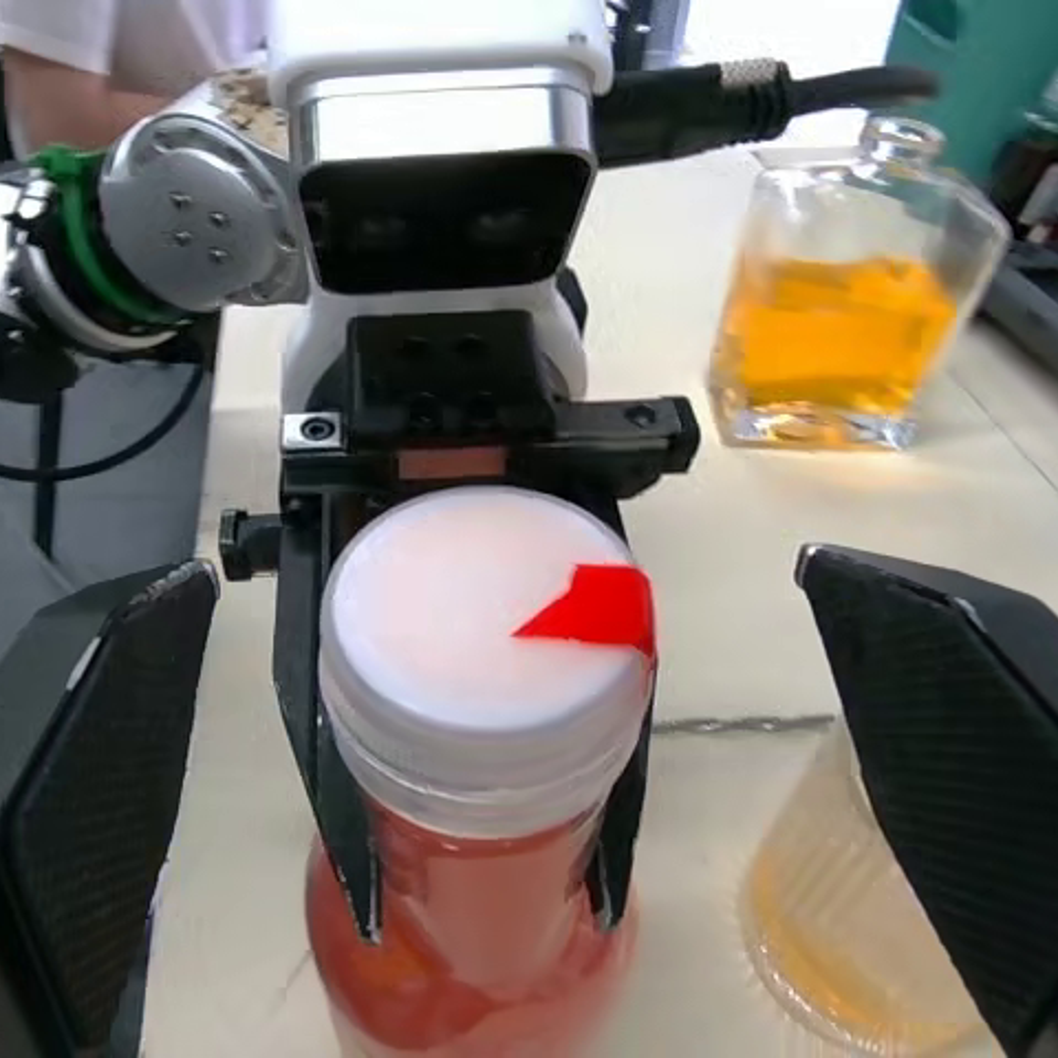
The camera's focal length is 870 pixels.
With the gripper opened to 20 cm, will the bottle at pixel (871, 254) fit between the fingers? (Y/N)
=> Y
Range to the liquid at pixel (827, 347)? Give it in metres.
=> about 0.38 m
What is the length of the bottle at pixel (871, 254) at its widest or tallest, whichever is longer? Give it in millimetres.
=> about 142 mm
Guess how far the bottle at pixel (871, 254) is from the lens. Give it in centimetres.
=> about 36 cm
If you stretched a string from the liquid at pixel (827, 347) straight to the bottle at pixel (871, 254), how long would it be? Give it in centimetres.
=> about 4 cm
